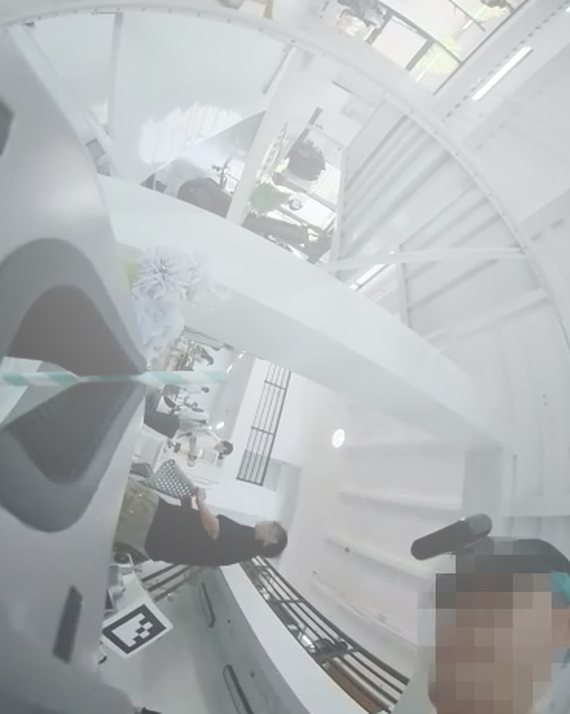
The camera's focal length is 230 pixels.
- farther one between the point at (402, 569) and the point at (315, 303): point at (402, 569)
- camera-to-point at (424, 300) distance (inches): 39.0
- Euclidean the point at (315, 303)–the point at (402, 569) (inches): 219.0
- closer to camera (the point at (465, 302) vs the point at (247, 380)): point at (465, 302)
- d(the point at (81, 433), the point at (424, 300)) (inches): 47.3
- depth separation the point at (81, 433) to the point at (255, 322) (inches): 20.5
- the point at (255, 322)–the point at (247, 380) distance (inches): 237.9
